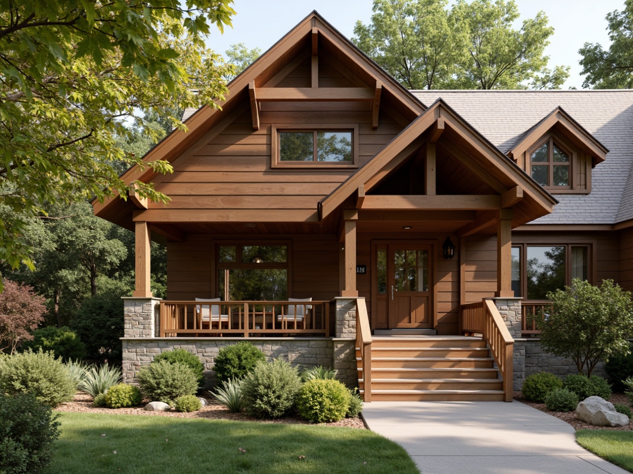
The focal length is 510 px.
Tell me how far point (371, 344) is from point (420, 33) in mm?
20124

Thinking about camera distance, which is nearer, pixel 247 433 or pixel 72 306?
pixel 247 433

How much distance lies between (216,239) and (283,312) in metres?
3.49

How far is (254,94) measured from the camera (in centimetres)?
1126

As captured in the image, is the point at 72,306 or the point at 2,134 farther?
the point at 72,306

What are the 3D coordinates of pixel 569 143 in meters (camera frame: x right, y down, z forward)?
(6.51, -2.41, 13.15)

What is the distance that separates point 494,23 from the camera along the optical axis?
25.7 m

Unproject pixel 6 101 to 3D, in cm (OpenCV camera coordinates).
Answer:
(-328, -143, 539)

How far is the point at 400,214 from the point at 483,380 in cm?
355

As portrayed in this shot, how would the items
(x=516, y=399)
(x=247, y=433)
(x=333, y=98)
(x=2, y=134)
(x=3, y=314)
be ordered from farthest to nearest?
(x=3, y=314)
(x=333, y=98)
(x=516, y=399)
(x=247, y=433)
(x=2, y=134)

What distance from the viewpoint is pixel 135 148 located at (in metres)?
27.0

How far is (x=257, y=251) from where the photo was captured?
13.5 m

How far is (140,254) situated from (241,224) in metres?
2.31

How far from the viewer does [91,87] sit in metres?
6.54

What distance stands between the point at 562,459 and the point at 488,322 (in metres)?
4.62

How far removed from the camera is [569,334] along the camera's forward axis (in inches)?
366

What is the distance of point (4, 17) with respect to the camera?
699 centimetres

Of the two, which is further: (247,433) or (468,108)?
(468,108)

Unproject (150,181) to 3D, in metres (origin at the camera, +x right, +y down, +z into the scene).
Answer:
(-3.66, -1.23, 11.25)

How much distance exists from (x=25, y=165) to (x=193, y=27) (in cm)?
214

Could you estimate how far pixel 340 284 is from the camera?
11.0 metres

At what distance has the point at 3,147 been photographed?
475 centimetres

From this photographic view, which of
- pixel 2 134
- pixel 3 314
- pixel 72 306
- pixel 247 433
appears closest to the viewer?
pixel 2 134
